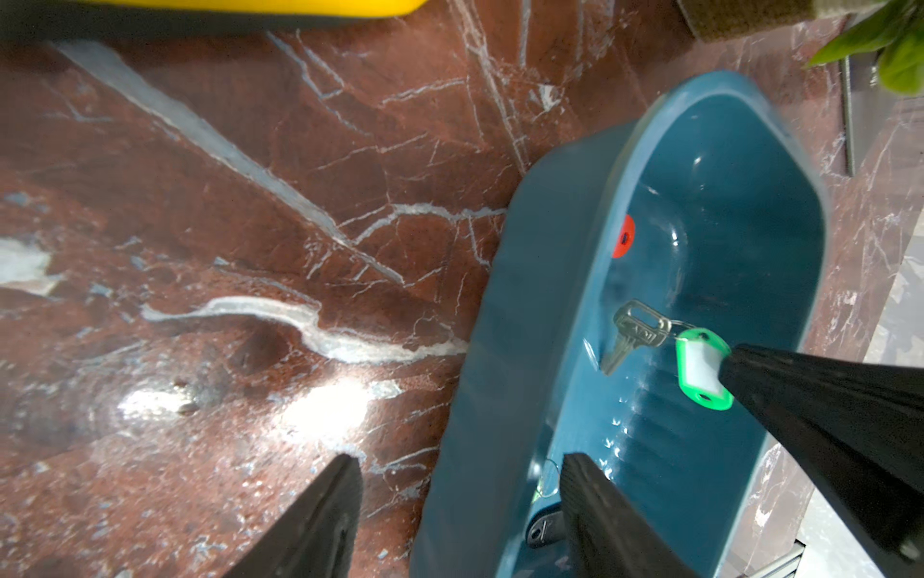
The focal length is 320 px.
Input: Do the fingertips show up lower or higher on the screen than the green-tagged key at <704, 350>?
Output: In the image, the fingertips appear lower than the green-tagged key at <704, 350>.
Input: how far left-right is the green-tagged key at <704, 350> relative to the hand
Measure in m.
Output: Something like 0.109 m to the right.
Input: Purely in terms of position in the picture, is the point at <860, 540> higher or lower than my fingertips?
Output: The point at <860, 540> is lower in the picture.
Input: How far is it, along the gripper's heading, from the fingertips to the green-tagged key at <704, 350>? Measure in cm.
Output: Roughly 5.4 cm ahead of the tips.
